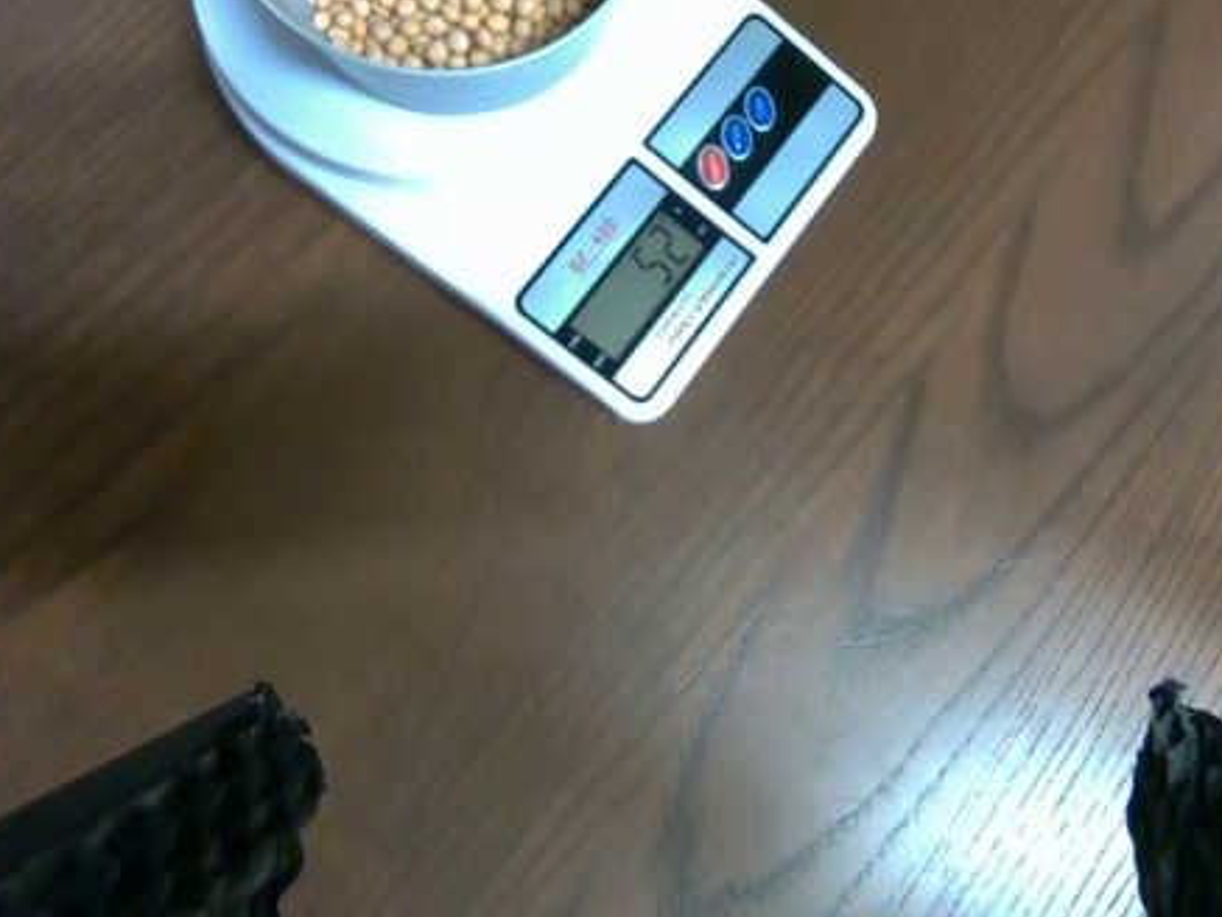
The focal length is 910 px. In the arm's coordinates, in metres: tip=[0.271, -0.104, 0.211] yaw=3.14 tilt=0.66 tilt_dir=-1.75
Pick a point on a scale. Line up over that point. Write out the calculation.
Scale: at (602, 208)
Spot straight below the gripper: (638, 657)
Offset right in the picture ≈ -0.018 m
Offset up in the picture ≈ 0.150 m
Picture right, in the arm's axes = (cos(yaw), sin(yaw)) = (cos(3.14), sin(3.14)) = (-1.000, 0.002)
Picture up, in the arm's axes = (-sin(yaw), cos(yaw)) = (-0.002, -1.000)
Move = offset right · picture right + offset up · picture up = -0.018 · (-1.000, 0.002) + 0.150 · (-0.002, -1.000) = (0.018, -0.150) m
Target = tip + move = (0.271, -0.104) + (0.018, -0.150) = (0.289, -0.254) m
Distance to move = √(0.018² + (-0.150)²) = 0.151 m
Lined up before the move (within 0.02 m)? 0.151 ≥ 0.02, so no
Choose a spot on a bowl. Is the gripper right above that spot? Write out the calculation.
Bowl: at (440, 90)
Spot straight below the gripper: (638, 657)
Offset right in the picture ≈ -0.064 m
Offset up in the picture ≈ 0.160 m
Picture right, in the arm's axes = (cos(yaw), sin(yaw)) = (cos(3.14), sin(3.14)) = (-1.000, 0.002)
Picture up, in the arm's axes = (-sin(yaw), cos(yaw)) = (-0.002, -1.000)
Move = offset right · picture right + offset up · picture up = -0.064 · (-1.000, 0.002) + 0.160 · (-0.002, -1.000) = (0.064, -0.160) m
Target = tip + move = (0.271, -0.104) + (0.064, -0.160) = (0.335, -0.264) m
Distance to move = √(0.064² + (-0.160)²) = 0.172 m
Lined up (within 0.02 m)? 0.172 ≥ 0.02, so no
